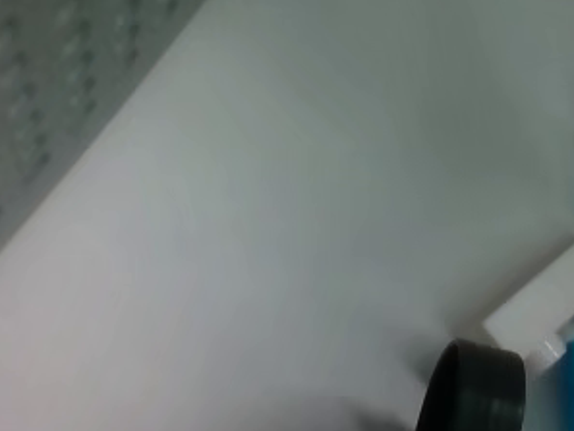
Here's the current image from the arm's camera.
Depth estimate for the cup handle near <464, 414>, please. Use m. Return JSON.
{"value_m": 0.174}

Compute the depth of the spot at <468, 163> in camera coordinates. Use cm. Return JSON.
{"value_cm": 22.1}

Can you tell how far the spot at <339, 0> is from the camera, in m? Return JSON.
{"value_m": 0.224}

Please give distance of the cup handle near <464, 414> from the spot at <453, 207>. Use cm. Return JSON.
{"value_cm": 5.4}

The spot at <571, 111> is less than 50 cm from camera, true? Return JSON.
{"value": true}

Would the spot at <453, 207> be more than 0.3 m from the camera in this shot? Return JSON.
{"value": false}

